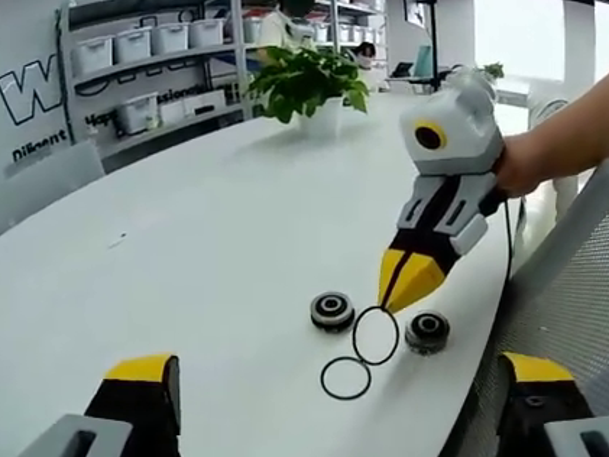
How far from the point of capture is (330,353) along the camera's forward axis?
0.886ft

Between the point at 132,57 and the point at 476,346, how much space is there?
2.42m

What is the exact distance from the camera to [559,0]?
2515 millimetres

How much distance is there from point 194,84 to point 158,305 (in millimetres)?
2878

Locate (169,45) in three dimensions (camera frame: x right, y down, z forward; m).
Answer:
(-1.055, -1.319, 1.824)

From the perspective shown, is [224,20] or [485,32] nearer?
[224,20]

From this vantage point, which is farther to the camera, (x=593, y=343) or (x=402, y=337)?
(x=402, y=337)

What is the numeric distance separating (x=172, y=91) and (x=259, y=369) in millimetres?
2910

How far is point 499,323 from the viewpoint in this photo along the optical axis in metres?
0.28

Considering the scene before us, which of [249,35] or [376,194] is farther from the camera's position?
[249,35]

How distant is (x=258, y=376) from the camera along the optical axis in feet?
0.85

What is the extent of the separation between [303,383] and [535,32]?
561.7 cm

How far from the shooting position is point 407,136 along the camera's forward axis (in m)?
0.23

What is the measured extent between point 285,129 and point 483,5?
5.03 m

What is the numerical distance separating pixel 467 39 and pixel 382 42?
1.60m

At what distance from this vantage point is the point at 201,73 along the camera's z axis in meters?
2.65

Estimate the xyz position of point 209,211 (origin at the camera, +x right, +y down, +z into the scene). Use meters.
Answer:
(-0.185, -0.031, 0.573)

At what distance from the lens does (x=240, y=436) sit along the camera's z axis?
0.682 ft

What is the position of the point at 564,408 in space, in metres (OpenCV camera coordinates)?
(0.071, 0.053, 0.051)

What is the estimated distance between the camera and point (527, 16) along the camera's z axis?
3.04 meters

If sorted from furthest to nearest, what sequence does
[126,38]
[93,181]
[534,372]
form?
[126,38], [93,181], [534,372]

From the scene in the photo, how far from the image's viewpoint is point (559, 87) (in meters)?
3.22

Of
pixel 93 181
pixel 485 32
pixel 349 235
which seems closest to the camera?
pixel 349 235
